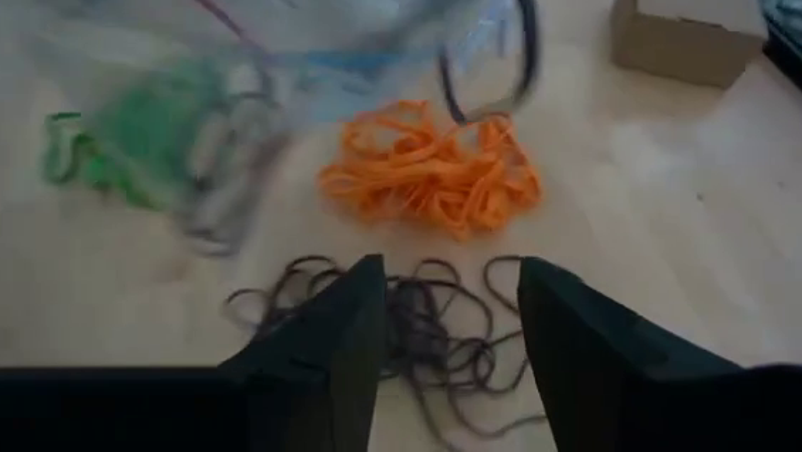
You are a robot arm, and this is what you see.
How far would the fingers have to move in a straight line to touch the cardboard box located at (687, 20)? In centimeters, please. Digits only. 38.5
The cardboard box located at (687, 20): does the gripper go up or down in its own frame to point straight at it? up
